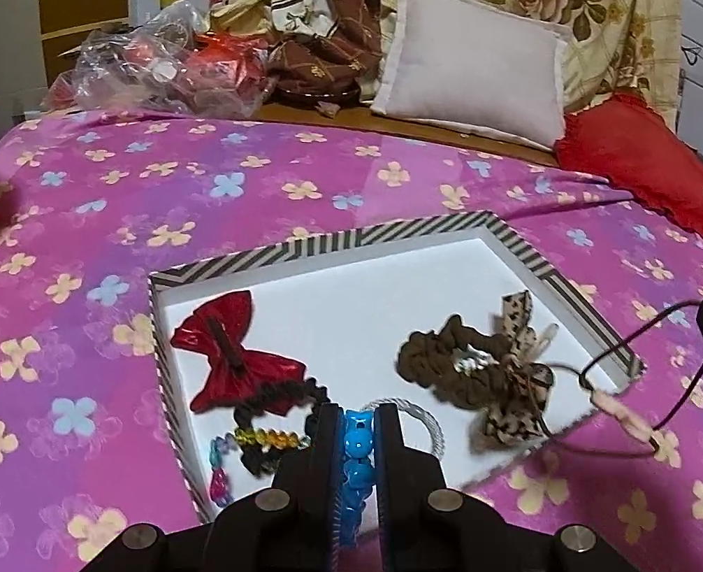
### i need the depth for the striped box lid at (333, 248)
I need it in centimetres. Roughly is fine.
Looks like 37 cm.

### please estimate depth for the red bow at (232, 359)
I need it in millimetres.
It's about 271 mm away.

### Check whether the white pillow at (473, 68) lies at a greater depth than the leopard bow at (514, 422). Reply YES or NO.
YES

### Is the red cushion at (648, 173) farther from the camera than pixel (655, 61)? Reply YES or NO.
NO

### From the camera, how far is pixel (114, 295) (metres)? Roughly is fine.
About 0.33 m from the camera.

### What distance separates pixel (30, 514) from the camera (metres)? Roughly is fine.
0.19 m.

